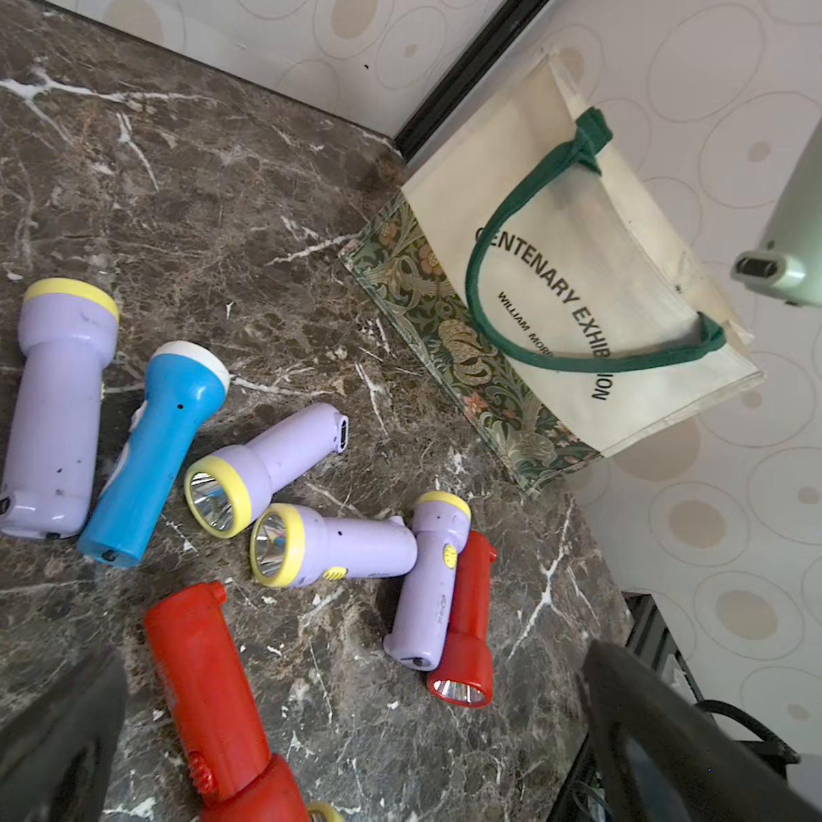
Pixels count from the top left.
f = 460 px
Please estimate how far the lilac flashlight at pixel 416,640 lies ahead of the gripper tips along its pointing axis.
A. 7.5 centimetres
B. 3.8 centimetres
C. 14.7 centimetres

C

up/down in my cam frame to face the red flashlight at pixel 462,677
A. up
B. down

B

How far should the end effector advance along its axis to be level with the red flashlight at pixel 462,677?
A. 23.1 centimetres
B. 13.8 centimetres

B

